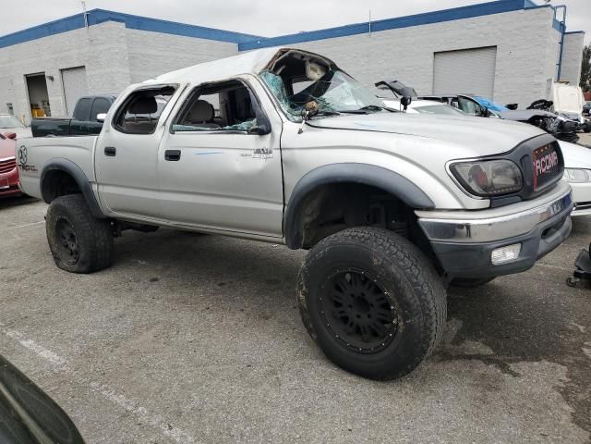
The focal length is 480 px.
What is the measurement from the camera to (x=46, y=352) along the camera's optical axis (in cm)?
329

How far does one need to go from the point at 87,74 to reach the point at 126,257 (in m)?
19.7

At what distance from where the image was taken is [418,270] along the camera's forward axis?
8.54 ft

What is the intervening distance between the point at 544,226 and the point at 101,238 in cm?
386

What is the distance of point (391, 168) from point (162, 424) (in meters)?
1.83

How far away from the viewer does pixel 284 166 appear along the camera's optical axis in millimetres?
3102

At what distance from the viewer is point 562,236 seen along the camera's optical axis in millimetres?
2859

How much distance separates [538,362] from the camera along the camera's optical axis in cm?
300

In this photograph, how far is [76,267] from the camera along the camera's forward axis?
4.80 metres

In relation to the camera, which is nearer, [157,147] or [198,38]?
[157,147]

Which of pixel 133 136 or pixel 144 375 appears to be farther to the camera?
pixel 133 136

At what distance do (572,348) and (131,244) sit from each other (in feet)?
15.6

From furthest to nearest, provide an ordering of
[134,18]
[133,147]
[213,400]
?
[134,18] → [133,147] → [213,400]

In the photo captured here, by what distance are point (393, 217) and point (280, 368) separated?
1.20m

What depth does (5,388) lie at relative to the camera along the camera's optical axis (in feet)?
4.91

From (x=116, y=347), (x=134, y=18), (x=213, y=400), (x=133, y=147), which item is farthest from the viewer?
(x=134, y=18)

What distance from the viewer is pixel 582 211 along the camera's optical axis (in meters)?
5.27

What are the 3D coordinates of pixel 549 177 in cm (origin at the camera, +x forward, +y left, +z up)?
(292, -155, 27)

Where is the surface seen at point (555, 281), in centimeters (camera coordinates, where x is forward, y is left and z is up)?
(432, -233, -53)

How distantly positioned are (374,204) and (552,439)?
62.6 inches

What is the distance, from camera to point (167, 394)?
2783 mm

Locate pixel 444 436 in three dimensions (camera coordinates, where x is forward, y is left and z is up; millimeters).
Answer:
(2371, -735, -1054)

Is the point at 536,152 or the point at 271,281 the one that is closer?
the point at 536,152
